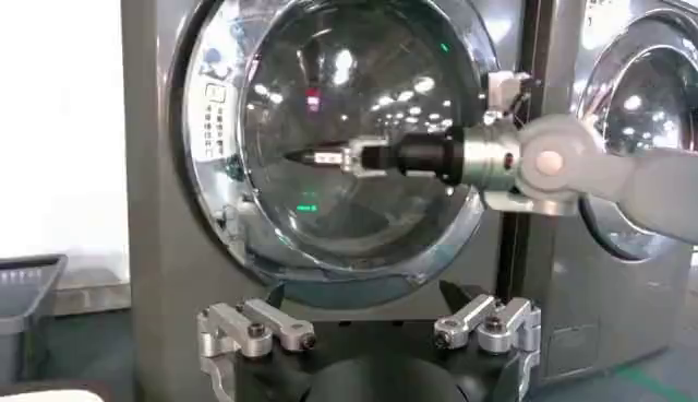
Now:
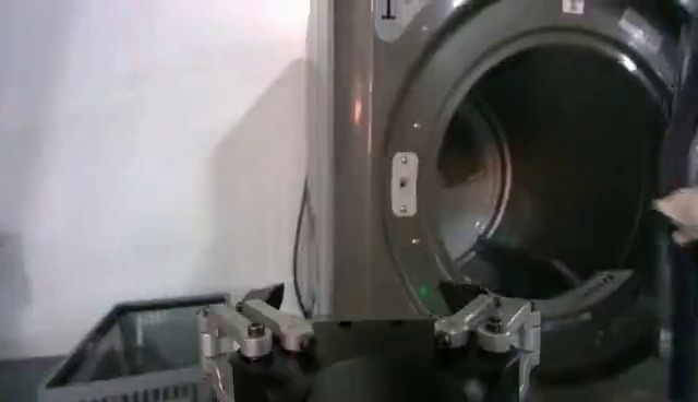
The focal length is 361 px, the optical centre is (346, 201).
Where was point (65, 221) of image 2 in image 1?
out of view
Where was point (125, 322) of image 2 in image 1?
out of view
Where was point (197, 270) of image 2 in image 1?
[27, 230]
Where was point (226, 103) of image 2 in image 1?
[56, 39]
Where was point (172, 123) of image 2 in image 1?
out of view
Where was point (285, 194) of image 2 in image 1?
hidden
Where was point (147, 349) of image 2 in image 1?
out of view
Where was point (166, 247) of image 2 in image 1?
out of view
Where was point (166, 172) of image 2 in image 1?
out of view
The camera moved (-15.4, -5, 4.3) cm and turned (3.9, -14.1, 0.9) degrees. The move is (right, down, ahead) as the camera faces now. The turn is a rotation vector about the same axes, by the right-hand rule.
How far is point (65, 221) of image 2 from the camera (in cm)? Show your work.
Same point in image 1: out of view, so can't triangulate
Depth ≈ 103.8 cm
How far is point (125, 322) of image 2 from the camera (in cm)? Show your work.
Same point in image 1: out of view, so can't triangulate
Depth ≈ 94.8 cm
